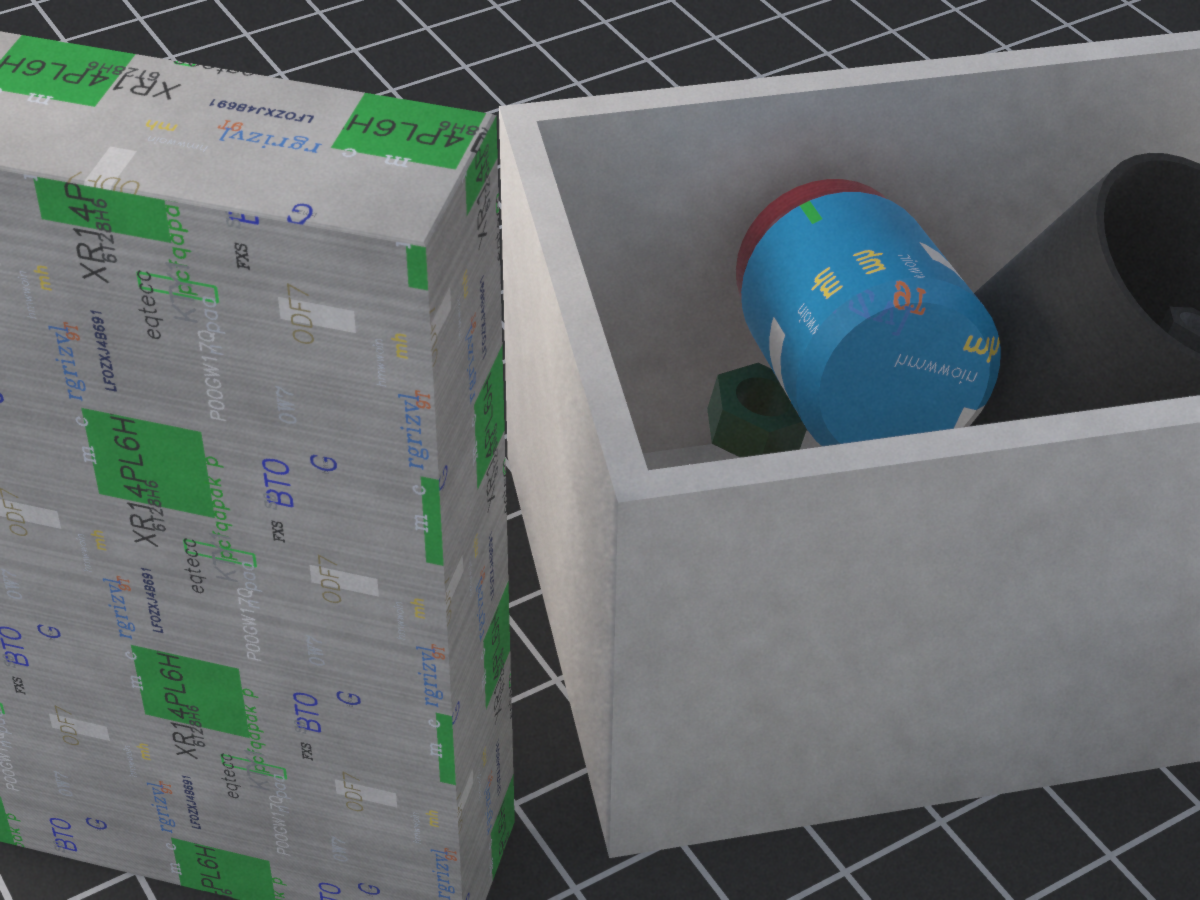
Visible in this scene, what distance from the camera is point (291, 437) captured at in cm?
55.6

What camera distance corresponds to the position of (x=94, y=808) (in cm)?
70.1

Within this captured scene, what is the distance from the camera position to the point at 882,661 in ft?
2.254

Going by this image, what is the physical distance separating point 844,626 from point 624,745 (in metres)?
0.081

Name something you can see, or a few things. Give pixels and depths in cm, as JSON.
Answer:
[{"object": "jar", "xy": [863, 316], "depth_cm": 69.5}]

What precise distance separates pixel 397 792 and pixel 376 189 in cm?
21.4

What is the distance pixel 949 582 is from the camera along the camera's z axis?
66.7cm

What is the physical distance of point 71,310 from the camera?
546 millimetres

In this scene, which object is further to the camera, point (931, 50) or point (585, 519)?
point (931, 50)

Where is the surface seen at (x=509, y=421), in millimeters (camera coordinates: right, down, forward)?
(-36, -11, 849)

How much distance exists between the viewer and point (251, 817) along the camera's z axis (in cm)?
68.0

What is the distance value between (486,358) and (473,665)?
10.4 cm

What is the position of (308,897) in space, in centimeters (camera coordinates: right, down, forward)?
(-9.5, 14.6, 70.3)

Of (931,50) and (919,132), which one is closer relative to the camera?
(919,132)

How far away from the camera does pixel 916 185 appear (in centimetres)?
80.3

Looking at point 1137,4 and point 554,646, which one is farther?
point 1137,4

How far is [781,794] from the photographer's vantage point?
2.378 ft

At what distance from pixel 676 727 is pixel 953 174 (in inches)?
9.74
